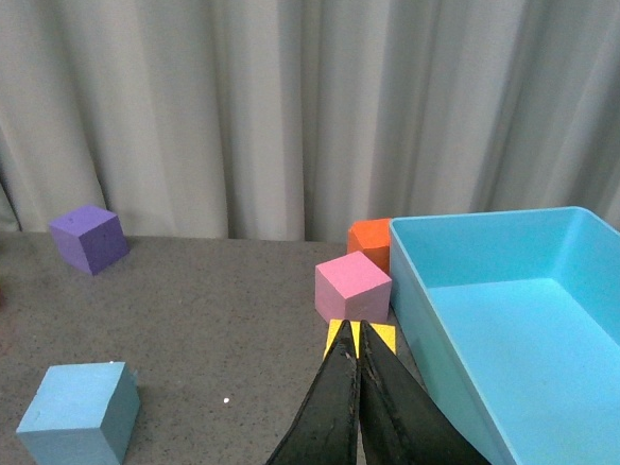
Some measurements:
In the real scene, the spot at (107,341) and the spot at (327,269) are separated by 25 cm, point to point.
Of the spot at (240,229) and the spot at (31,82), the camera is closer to the spot at (31,82).
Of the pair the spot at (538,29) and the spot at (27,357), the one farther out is the spot at (538,29).
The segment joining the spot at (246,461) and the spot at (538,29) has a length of 57 cm.
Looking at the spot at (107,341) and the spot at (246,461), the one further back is the spot at (107,341).
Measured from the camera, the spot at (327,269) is 45 cm away.
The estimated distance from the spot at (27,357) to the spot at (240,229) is 32 cm.
